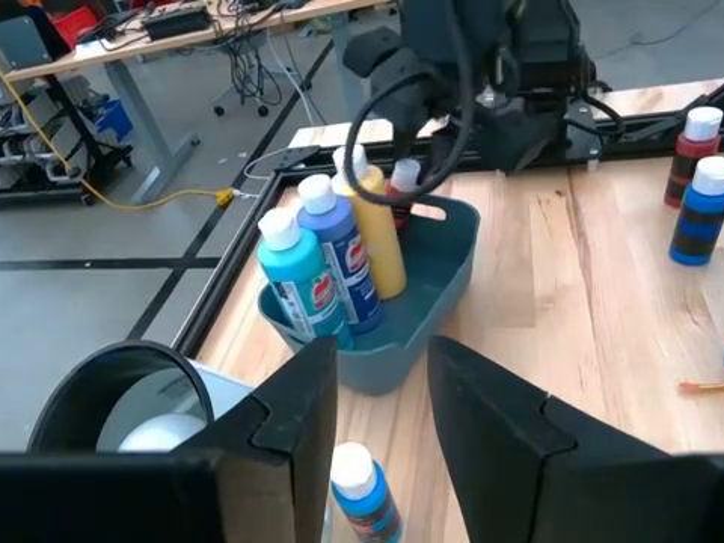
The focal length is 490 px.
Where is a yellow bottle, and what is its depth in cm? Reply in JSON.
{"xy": [374, 216], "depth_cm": 43.5}
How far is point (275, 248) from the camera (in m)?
0.38
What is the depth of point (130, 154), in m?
3.15
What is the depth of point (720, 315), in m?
0.41
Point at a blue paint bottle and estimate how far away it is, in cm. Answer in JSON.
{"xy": [709, 190], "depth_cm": 40.3}
